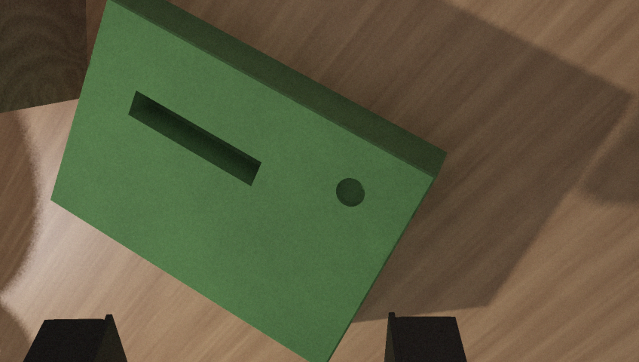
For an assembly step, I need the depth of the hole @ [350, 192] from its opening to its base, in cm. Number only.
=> 0.3
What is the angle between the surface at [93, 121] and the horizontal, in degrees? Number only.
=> 0
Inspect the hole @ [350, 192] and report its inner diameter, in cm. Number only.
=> 0.7
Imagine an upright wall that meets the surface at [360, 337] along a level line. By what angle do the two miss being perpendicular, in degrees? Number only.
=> 0
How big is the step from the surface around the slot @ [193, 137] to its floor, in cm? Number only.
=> 1.3
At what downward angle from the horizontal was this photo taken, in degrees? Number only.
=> 67
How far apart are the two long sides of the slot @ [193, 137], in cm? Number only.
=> 0.7
